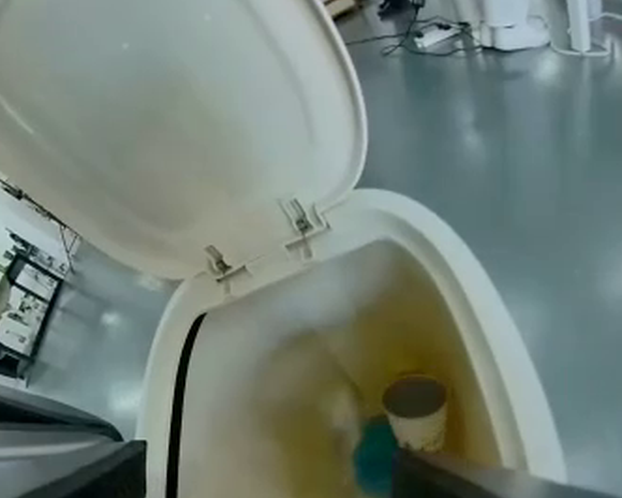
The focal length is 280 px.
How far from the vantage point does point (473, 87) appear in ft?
2.295

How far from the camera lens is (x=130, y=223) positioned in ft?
0.552

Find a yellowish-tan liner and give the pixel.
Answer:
(296,497)

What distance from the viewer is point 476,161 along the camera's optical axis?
1.811ft

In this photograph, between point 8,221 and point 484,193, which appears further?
point 8,221

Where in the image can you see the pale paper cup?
(413, 410)

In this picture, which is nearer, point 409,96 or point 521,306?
point 521,306

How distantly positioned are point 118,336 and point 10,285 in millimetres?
1316

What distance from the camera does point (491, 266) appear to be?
41.8 centimetres

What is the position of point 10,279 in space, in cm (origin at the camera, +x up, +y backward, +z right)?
(-7.6, -121.5, -187.7)

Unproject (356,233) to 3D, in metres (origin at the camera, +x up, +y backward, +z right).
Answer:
(0.010, -0.175, 0.027)

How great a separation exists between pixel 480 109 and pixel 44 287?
2.419 m

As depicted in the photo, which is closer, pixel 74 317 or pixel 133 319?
pixel 133 319

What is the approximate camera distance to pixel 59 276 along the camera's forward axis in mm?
1534

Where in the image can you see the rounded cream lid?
(156, 47)

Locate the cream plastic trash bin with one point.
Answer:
(510,366)

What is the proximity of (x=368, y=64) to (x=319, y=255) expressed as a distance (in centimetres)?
116.0

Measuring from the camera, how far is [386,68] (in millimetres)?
970

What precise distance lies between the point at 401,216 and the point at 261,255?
0.290ft

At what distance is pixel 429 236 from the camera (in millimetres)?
161

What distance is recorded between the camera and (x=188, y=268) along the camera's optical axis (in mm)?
186
